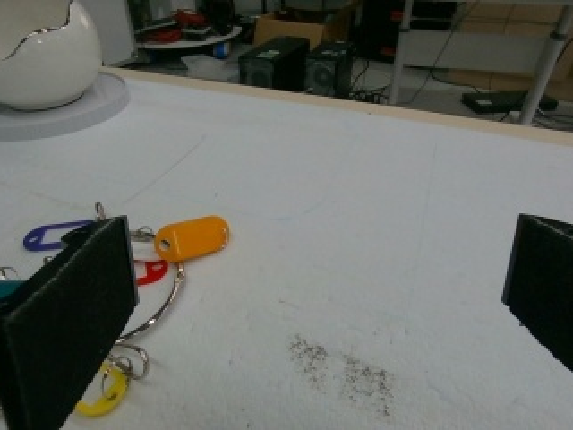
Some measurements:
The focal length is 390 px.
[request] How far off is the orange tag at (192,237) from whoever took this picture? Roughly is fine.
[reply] Around 23 cm.
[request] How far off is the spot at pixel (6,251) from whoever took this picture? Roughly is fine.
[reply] Around 24 cm.
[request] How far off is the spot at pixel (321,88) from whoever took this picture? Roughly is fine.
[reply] Around 174 cm.
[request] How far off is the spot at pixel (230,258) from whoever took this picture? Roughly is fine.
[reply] Around 24 cm.
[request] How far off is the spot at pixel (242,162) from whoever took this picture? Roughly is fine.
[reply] Around 33 cm.
